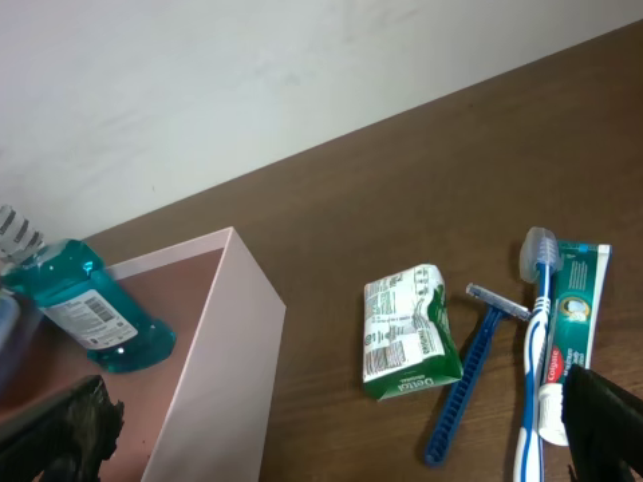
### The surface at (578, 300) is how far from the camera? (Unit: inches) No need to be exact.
Around 10 inches.

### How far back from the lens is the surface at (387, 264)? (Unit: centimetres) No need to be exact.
Around 37 centimetres.

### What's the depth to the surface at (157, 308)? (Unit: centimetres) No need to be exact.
Around 38 centimetres.

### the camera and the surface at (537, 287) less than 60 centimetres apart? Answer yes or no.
Yes.

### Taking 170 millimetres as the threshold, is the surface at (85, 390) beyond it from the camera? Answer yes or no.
No.

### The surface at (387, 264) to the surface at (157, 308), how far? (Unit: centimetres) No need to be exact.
Around 20 centimetres.

